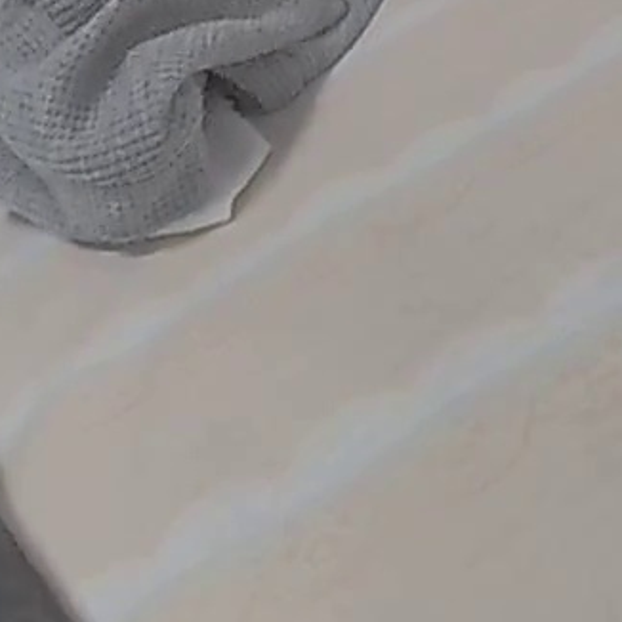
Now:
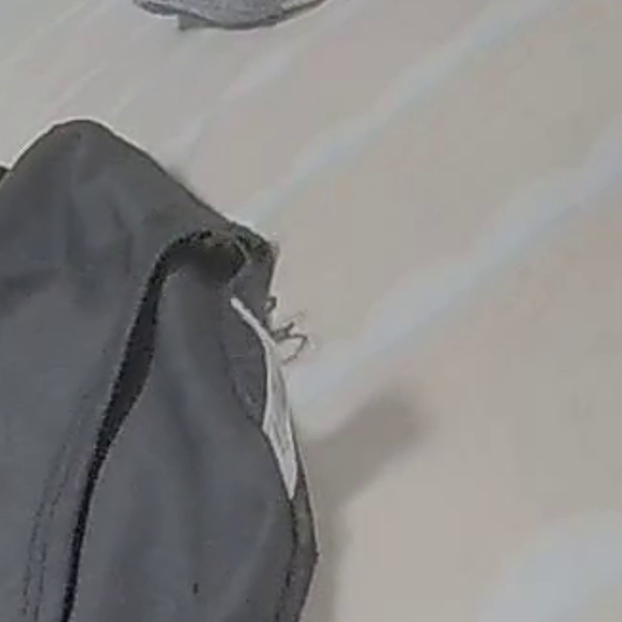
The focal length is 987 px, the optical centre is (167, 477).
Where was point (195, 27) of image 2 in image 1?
[30, 229]
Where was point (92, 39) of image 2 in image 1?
out of view
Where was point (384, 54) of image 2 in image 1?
[295, 365]
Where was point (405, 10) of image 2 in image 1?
[323, 293]
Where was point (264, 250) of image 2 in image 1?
out of view
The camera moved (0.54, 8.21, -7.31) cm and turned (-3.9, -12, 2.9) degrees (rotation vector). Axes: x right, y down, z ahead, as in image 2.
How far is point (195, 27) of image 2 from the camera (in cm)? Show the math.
In image 1: (30, 229)
Lens distortion: too large to triangulate
Depth by eye ≈ 39.2 cm
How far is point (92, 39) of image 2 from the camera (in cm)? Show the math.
In image 1: out of view, so can't triangulate
Depth by eye ≈ 49.2 cm
